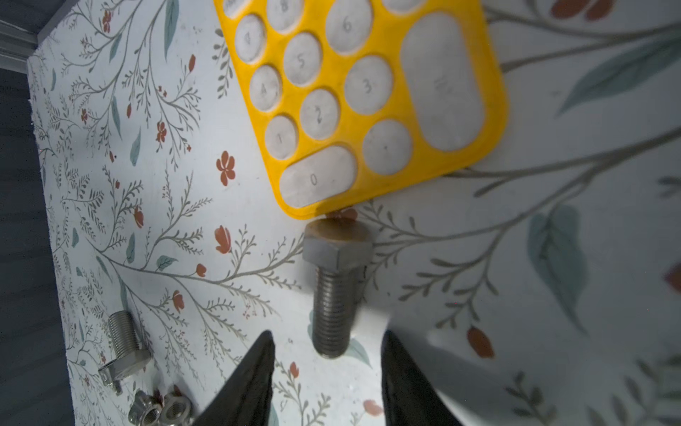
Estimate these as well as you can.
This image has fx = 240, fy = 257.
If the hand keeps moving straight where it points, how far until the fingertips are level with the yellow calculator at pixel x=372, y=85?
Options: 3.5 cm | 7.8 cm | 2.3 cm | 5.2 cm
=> 2.3 cm
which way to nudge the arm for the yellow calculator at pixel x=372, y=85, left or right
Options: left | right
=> right
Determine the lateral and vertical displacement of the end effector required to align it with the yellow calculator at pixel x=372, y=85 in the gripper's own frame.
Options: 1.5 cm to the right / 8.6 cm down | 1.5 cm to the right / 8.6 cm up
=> 1.5 cm to the right / 8.6 cm up
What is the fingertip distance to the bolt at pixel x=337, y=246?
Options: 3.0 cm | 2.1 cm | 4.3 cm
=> 4.3 cm
